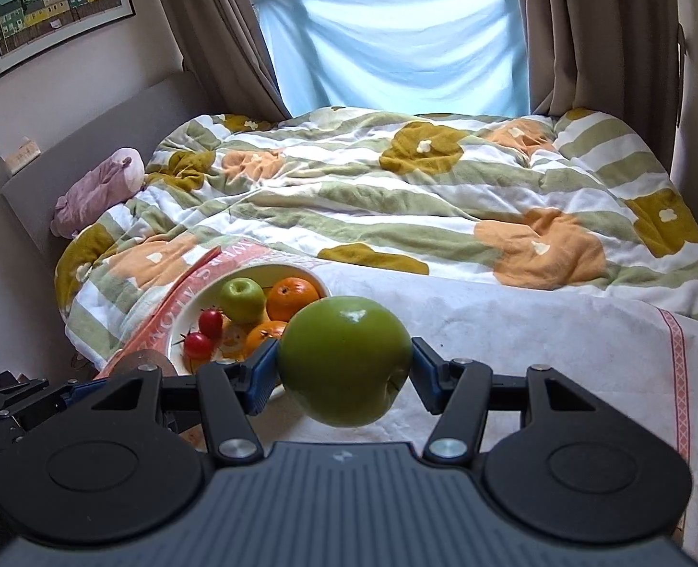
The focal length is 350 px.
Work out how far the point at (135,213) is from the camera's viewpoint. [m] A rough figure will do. 0.99
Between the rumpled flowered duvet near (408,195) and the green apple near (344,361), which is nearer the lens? green apple
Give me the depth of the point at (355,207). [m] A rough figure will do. 0.88
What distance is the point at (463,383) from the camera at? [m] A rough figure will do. 0.09
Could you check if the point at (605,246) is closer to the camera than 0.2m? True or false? False
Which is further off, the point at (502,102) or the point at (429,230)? point at (502,102)
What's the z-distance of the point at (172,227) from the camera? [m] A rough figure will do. 1.00
